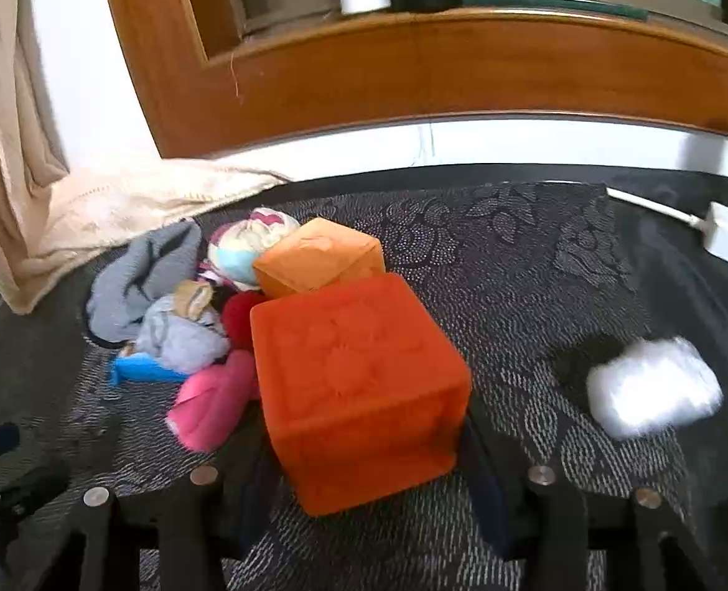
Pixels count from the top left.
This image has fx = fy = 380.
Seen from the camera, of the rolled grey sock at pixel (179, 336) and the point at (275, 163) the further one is the point at (275, 163).
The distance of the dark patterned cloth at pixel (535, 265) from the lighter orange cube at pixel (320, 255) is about 14 cm.
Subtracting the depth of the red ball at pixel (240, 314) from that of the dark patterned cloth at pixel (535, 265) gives 4 cm.
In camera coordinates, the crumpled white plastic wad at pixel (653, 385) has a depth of 13 cm.
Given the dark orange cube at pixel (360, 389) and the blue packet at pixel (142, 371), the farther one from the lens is the blue packet.
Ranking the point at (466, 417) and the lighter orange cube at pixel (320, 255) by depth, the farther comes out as the lighter orange cube at pixel (320, 255).
